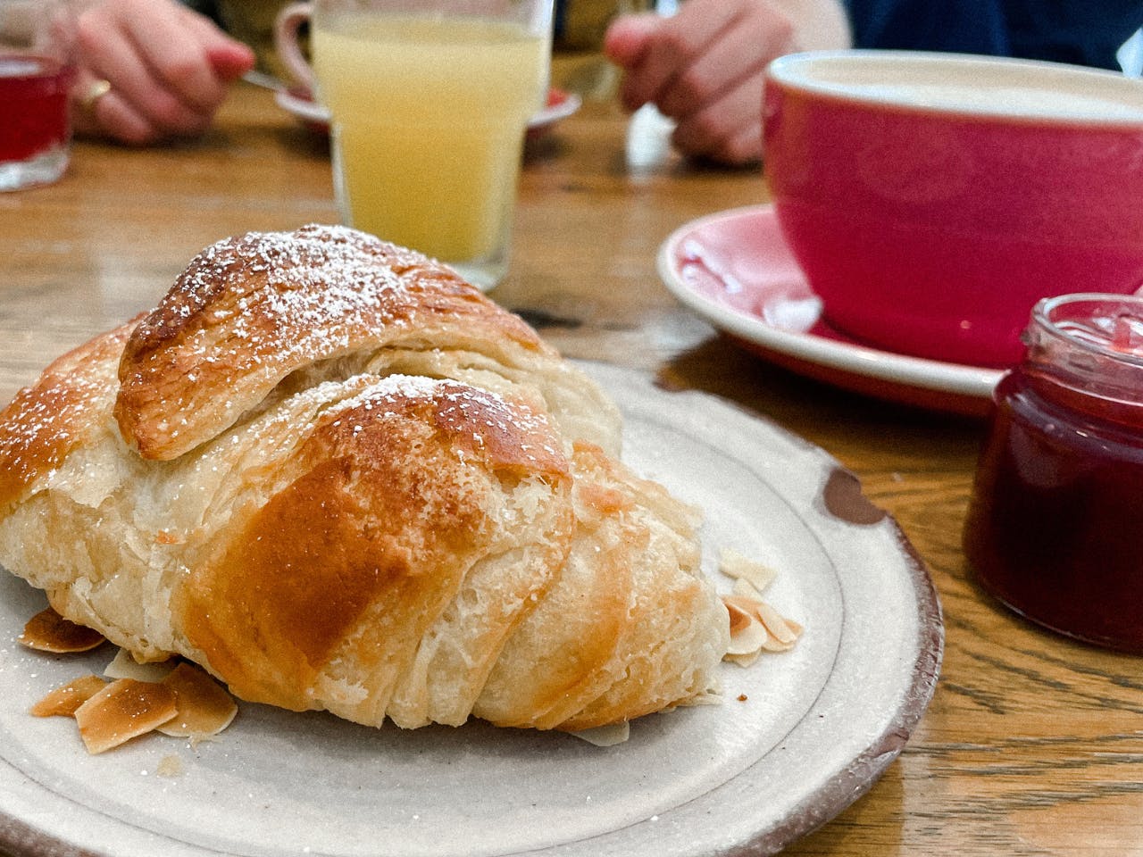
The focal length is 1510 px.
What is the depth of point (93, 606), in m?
0.304
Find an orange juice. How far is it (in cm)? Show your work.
Pixel: (429, 125)
Edge pixels: (400, 13), (471, 278)
Apparent size = √((471 - 400)² + (278 - 13)²) = 274 px
True size ≈ 9.7 cm
Depth = focal length × true size / apparent size = 1510 × 9.7 / 274 = 53.5 cm
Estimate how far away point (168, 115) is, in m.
0.726
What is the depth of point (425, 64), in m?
0.511
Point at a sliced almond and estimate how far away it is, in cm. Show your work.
Pixel: (123, 713)
Edge pixels: (79, 728), (175, 692)
Apparent size = √((175 - 79)² + (728 - 692)²) = 103 px
True size ≈ 2.0 cm
Depth = focal length × true size / apparent size = 1510 × 2.0 / 103 = 29.3 cm
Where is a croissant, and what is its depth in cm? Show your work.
Pixel: (350, 500)
Edge pixels: (13, 403), (721, 609)
Apparent size = √((721 - 13)² + (609 - 403)²) = 737 px
True size ≈ 14.7 cm
Depth = focal length × true size / apparent size = 1510 × 14.7 / 737 = 30.1 cm
